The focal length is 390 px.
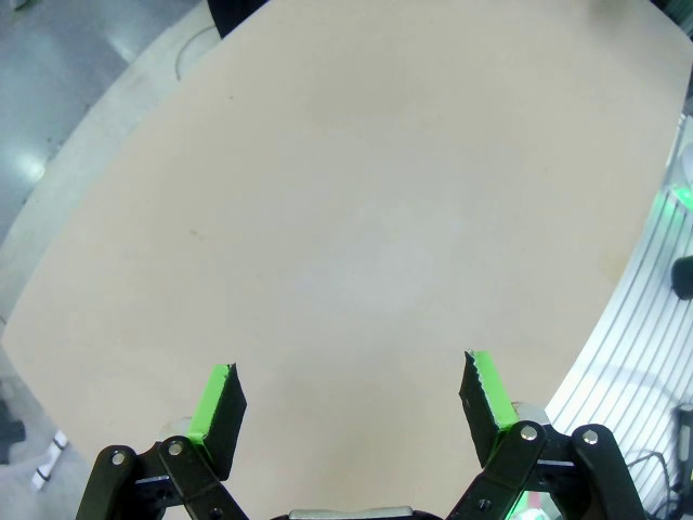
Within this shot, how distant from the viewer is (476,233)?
1.374 ft

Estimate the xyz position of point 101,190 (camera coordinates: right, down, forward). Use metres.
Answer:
(-0.319, -0.098, 0.436)

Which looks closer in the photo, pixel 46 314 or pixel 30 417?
pixel 46 314

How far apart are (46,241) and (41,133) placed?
1.951 feet

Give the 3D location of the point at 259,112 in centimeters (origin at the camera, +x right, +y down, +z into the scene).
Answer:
(-10.6, -18.7, 44.6)

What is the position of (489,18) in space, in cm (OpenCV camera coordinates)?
(21.0, -36.1, 46.8)

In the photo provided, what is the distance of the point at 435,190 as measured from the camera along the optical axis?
0.43m

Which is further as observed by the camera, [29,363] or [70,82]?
[70,82]

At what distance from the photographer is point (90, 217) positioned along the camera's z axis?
0.43 meters

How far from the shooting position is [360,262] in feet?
1.36

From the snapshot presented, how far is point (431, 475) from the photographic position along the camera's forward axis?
0.38m

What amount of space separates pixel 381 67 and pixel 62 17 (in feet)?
8.22

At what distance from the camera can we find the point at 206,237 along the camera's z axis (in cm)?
42.3

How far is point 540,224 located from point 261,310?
33.2 cm

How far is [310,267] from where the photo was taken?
41.6cm

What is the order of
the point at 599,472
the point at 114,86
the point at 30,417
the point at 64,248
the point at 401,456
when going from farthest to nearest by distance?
1. the point at 114,86
2. the point at 30,417
3. the point at 64,248
4. the point at 401,456
5. the point at 599,472

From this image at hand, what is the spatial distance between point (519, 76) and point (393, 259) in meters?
0.31

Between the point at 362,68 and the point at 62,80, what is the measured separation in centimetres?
198.0

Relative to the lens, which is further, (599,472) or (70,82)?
(70,82)

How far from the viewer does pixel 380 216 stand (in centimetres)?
42.3

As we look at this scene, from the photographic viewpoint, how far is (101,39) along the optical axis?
1539 millimetres

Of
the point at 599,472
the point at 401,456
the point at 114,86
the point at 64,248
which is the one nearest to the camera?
the point at 599,472

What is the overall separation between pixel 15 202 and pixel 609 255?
2193 mm
